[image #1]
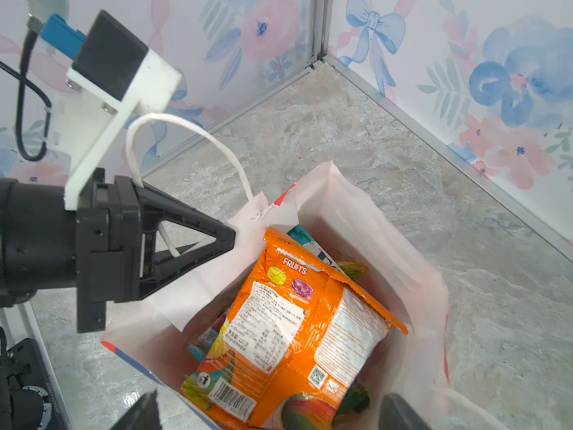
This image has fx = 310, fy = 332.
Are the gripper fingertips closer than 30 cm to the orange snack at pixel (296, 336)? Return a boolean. true
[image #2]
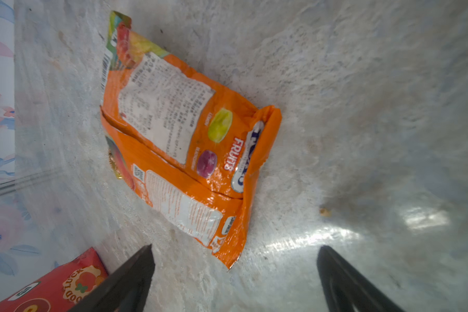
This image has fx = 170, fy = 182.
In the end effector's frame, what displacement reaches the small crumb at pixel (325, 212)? 5.6 cm right, then 1.1 cm up, then 1.9 cm forward
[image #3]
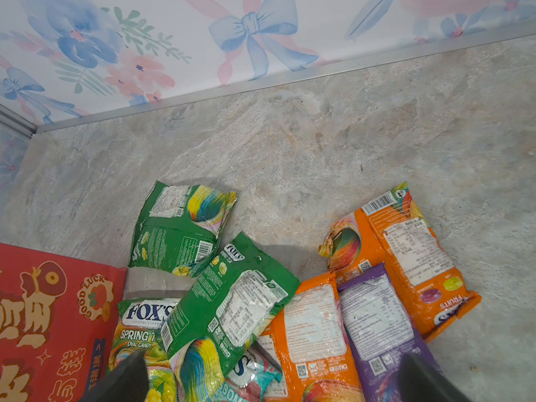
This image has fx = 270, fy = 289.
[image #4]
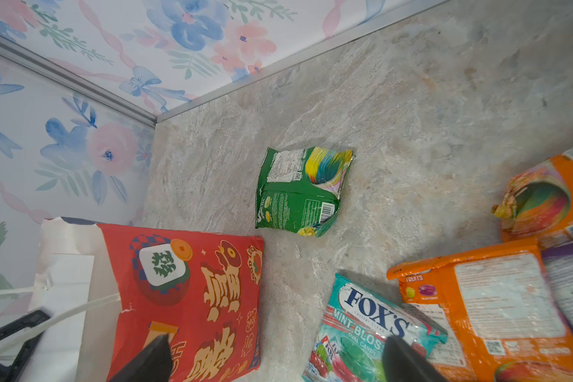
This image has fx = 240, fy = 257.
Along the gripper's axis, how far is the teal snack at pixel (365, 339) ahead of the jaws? about 12.4 cm
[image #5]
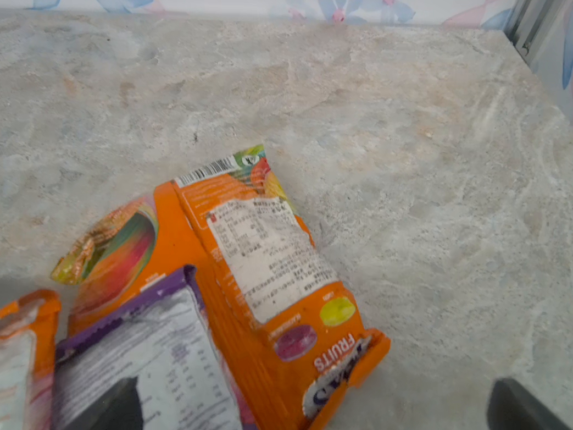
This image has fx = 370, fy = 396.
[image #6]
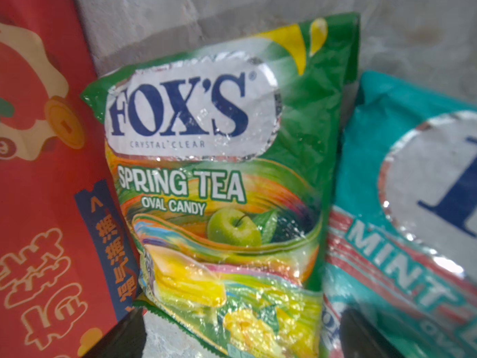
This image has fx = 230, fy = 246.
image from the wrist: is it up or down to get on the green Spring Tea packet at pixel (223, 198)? up
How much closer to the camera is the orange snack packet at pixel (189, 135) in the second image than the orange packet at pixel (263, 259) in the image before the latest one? 7.5 cm
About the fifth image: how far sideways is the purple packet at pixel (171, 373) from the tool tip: 4.8 cm left
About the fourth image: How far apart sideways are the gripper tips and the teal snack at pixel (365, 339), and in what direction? 10.5 cm right
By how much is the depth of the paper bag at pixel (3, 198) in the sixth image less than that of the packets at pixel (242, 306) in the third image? 19.4 cm
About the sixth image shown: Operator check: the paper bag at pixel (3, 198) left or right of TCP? left
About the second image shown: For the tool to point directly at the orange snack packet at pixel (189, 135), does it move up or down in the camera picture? up
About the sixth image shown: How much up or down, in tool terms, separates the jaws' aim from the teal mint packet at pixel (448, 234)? 5.2 cm up
